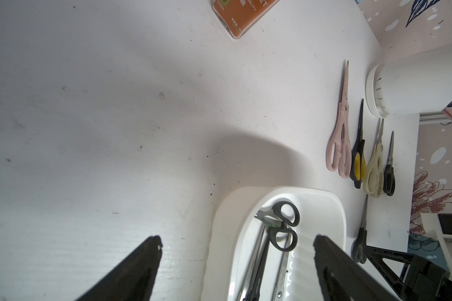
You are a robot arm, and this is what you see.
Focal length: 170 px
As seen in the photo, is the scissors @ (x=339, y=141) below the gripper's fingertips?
no
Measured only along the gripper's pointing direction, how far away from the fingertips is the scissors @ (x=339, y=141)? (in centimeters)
21.7
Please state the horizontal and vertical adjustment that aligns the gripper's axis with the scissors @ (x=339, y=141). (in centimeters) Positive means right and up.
[18.4, -4.3]
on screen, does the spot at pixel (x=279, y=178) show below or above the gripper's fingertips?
above
